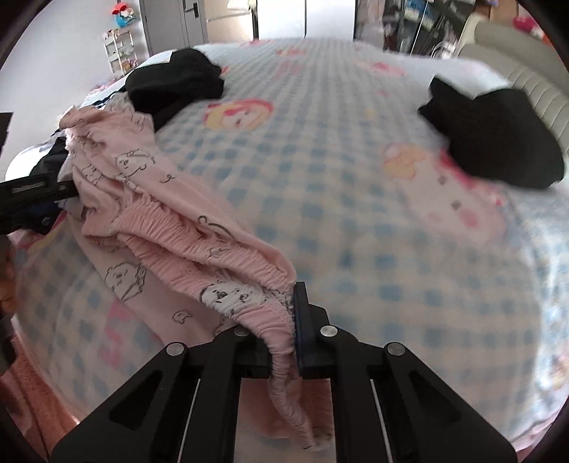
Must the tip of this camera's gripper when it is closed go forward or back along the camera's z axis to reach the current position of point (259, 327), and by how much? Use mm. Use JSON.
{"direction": "back", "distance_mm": 48}

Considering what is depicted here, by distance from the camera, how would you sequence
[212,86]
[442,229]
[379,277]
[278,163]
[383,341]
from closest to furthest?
[383,341], [379,277], [442,229], [278,163], [212,86]

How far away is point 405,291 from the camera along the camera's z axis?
0.132 meters

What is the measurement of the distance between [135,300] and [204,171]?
0.140 metres

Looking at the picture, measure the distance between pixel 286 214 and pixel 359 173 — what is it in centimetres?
9.3

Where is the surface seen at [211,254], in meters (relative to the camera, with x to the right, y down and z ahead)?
(-0.041, 0.012, 0.121)

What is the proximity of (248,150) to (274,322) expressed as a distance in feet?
0.653

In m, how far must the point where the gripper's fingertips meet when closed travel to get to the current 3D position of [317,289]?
0.021

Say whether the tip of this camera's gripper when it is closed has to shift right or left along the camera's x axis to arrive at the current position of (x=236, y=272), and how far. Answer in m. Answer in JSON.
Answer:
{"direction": "left", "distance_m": 0.027}

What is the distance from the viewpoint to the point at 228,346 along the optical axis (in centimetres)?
6.9

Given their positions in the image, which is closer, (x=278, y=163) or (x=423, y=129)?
(x=278, y=163)

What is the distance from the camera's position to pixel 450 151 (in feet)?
0.805

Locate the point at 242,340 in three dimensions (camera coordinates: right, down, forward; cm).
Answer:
(-1.5, 4.0, 7.4)

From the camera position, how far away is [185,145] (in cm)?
24.6

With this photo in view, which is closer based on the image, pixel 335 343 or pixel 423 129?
pixel 335 343

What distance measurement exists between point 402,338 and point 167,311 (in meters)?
0.156

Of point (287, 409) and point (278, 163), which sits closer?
point (287, 409)

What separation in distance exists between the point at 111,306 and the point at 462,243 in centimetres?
31.2

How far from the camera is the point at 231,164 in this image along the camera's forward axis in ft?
0.701

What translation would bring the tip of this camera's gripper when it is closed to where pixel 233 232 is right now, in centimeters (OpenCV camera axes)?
(-3.1, -3.7, 0.0)

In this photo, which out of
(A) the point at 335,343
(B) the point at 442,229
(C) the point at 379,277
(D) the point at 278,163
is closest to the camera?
(A) the point at 335,343

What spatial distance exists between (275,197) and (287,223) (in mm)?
31

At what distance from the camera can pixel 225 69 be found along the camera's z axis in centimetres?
50.3

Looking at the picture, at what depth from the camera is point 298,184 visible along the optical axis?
0.636 feet

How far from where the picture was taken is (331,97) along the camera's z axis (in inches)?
13.17

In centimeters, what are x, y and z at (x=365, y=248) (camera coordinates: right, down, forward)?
(6.1, 1.1, 15.3)

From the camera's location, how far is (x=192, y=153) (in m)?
0.232
